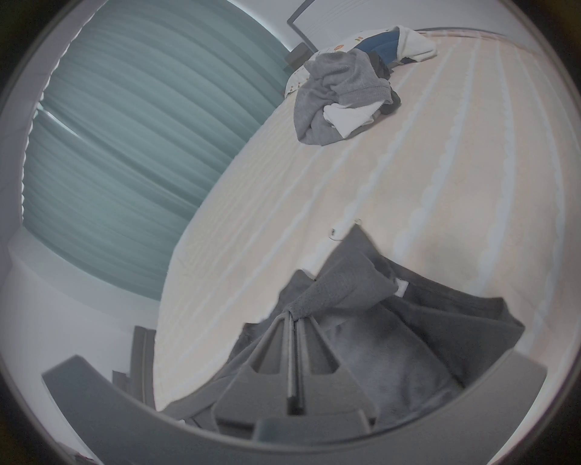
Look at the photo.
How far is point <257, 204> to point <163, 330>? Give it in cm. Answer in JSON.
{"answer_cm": 76}
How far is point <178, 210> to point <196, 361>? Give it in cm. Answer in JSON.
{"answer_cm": 146}
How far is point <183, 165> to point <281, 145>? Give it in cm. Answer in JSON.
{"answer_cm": 117}
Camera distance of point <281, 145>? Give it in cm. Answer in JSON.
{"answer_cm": 46}
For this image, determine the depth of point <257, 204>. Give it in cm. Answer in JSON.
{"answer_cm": 37}
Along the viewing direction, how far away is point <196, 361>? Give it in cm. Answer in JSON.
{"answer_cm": 27}
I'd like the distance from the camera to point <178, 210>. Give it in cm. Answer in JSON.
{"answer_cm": 132}
